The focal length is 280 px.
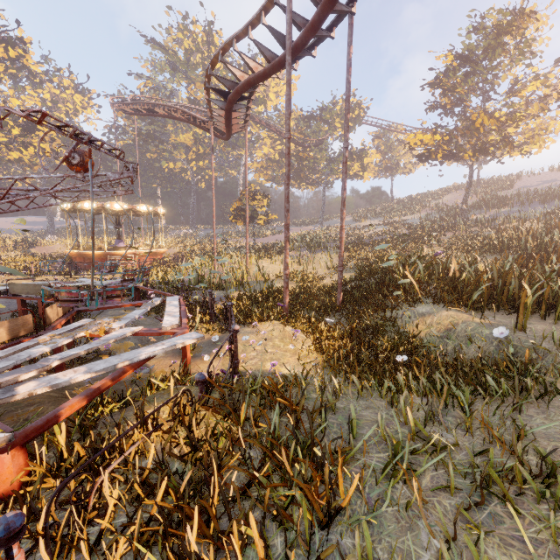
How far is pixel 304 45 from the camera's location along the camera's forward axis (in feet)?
28.8

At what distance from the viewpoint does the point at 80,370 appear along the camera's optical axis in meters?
3.71

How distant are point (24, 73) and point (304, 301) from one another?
74.2 metres

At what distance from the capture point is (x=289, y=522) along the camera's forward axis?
6.64ft

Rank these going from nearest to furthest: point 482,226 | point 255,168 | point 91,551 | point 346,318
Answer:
1. point 91,551
2. point 346,318
3. point 482,226
4. point 255,168

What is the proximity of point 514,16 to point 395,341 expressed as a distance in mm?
26323

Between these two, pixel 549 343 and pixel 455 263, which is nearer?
pixel 549 343

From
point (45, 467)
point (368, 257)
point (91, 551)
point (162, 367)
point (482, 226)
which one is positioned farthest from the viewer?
point (482, 226)

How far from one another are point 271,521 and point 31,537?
6.05 feet

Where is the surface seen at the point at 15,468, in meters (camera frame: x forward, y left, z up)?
(2.48, 2.34, -1.67)

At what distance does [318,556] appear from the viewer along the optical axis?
1.53 metres

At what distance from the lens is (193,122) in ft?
69.4

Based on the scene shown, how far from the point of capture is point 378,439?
8.87ft

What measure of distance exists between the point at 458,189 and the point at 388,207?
13.9 meters

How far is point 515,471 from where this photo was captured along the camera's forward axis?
2.19 meters

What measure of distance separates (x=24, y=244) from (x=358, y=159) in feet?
154

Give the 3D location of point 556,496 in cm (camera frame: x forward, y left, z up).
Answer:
(192, -190, -149)

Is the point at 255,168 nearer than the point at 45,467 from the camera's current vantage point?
No

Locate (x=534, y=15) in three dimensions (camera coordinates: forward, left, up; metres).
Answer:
(19.53, -17.73, 18.46)

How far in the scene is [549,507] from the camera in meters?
1.94

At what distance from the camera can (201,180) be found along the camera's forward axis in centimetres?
7844

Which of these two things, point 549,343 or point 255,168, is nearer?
point 549,343

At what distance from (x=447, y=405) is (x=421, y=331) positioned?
3.51 meters
